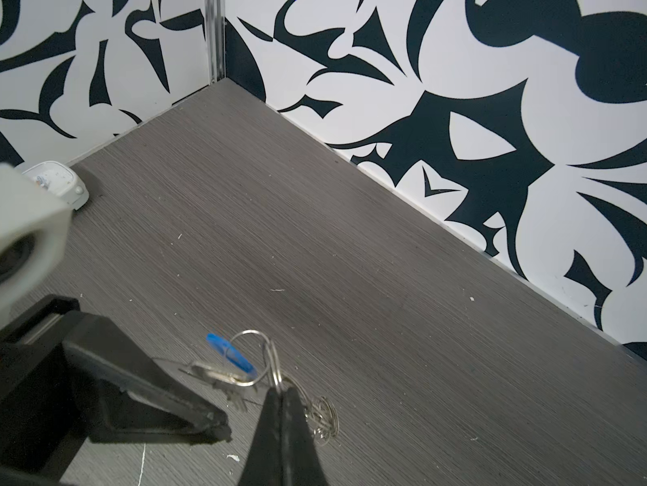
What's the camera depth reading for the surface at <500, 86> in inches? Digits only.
18.2
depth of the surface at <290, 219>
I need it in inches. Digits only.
20.2
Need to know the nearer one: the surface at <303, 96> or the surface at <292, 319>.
surface at <292, 319>
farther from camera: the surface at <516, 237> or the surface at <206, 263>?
surface at <516, 237>
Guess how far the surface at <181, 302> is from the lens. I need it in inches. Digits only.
15.0
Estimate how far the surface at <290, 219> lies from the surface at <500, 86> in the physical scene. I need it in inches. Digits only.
14.9
